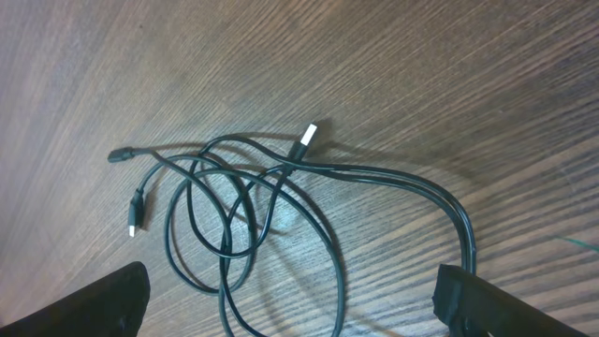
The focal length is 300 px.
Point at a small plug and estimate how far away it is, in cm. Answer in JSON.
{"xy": [136, 205], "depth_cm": 27.5}
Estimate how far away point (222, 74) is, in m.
0.21
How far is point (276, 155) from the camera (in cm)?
19.1
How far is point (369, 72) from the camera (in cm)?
16.0
